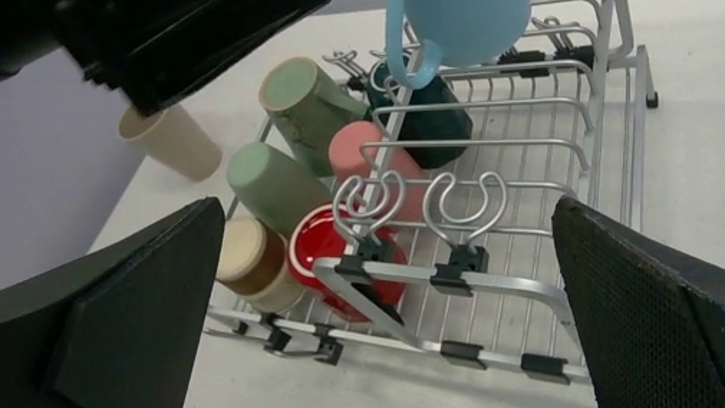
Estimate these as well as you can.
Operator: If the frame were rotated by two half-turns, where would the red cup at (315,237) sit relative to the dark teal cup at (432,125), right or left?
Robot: Left
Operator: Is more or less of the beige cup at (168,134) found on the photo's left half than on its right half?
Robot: More
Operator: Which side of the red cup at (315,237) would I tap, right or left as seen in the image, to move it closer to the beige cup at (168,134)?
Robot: Right
